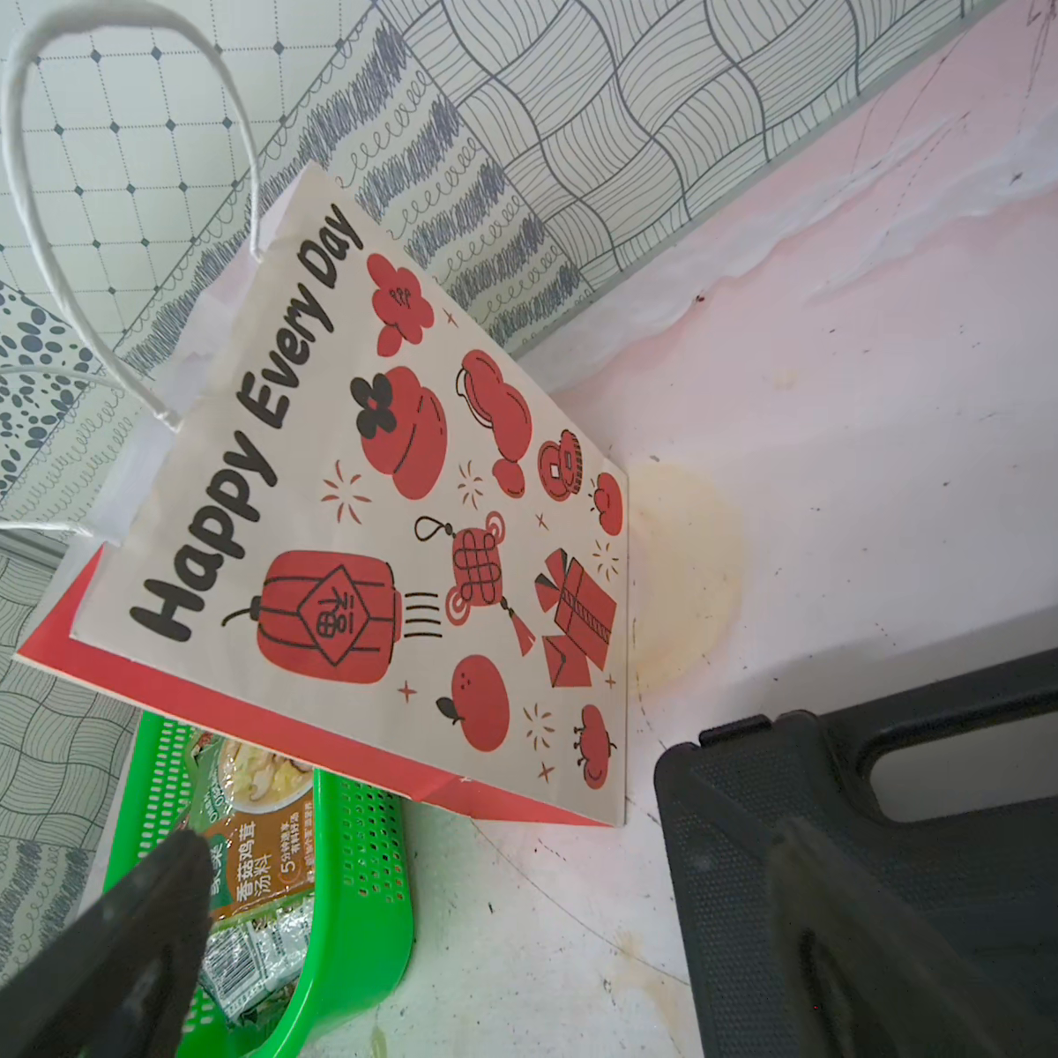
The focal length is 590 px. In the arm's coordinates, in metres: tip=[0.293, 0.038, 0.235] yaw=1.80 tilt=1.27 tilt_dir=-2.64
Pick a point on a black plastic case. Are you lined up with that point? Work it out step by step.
Black plastic case: at (1017, 825)
Spot straight below the gripper: (864, 976)
Gap right in the picture ≈ 0.067 m
Gap up in the picture ≈ 0.026 m
Picture right, in the arm's axes = (cos(yaw), sin(yaw)) = (cos(1.80), sin(1.80)) = (-0.227, 0.974)
Picture up, in the arm's axes = (-sin(yaw), cos(yaw)) = (-0.974, -0.227)
Move = gap right * picture right + gap up * picture up = 0.067 * (-0.227, 0.974) + 0.026 * (-0.974, -0.227) = (-0.041, 0.059) m
Target = tip + move = (0.293, 0.038) + (-0.041, 0.059) = (0.252, 0.097) m
Length of the move = sqrt((-0.041)^2 + 0.059^2) = 0.072 m
Lined up (within 0.02 m)? 0.072 >= 0.02, so no
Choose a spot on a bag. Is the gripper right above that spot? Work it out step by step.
Bag: at (373, 513)
Spot straight below the gripper: (864, 976)
Gap right in the picture ≈ -0.078 m
Gap up in the picture ≈ 0.126 m
Picture right, in the arm's axes = (cos(yaw), sin(yaw)) = (cos(1.80), sin(1.80)) = (-0.227, 0.974)
Picture up, in the arm's axes = (-sin(yaw), cos(yaw)) = (-0.974, -0.227)
Move = gap right * picture right + gap up * picture up = -0.078 * (-0.227, 0.974) + 0.126 * (-0.974, -0.227) = (-0.105, -0.105) m
Target = tip + move = (0.293, 0.038) + (-0.105, -0.105) = (0.188, -0.067) m
Length of the move = sqrt((-0.105)^2 + (-0.105)^2) = 0.148 m
Lined up (within 0.02 m)? 0.148 >= 0.02, so no
